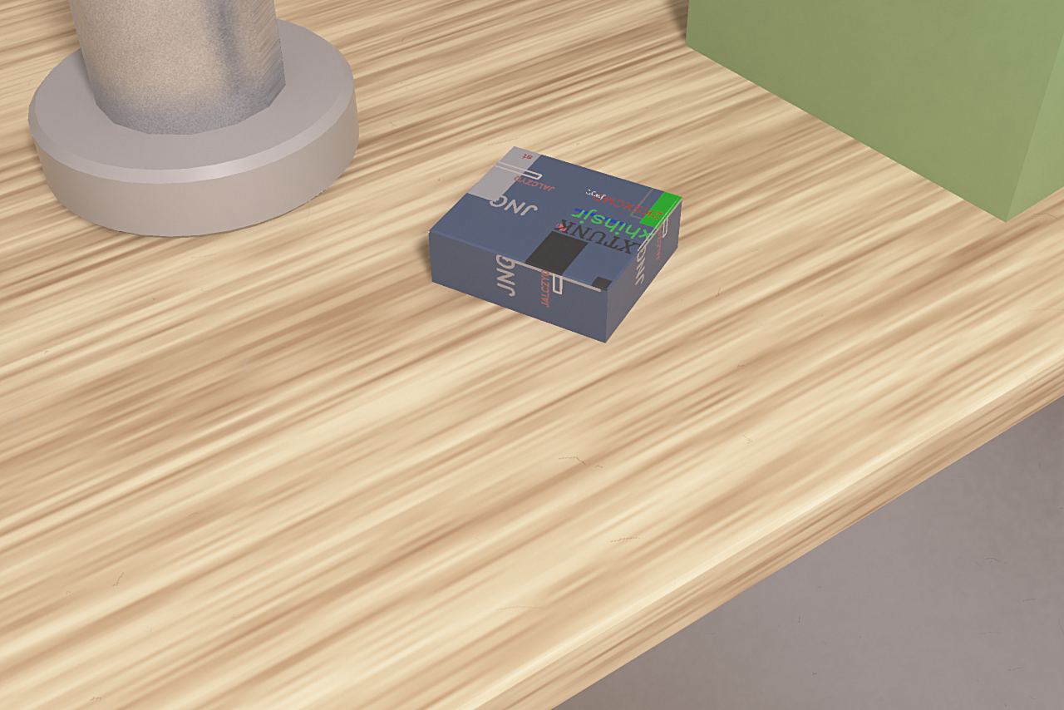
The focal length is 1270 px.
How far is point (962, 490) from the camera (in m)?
1.491
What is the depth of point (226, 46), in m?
0.523
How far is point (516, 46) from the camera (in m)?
0.665
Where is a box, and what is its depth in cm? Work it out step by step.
Location: (556, 242)
Endpoints: (456, 203), (657, 274)
Size in pixels = sqrt((657 - 456)^2 + (274 - 203)^2) = 213 px
True size ≈ 8.6 cm
Depth = focal length * true size / size in pixels = 1270 * 8.6 / 213 = 51.3 cm
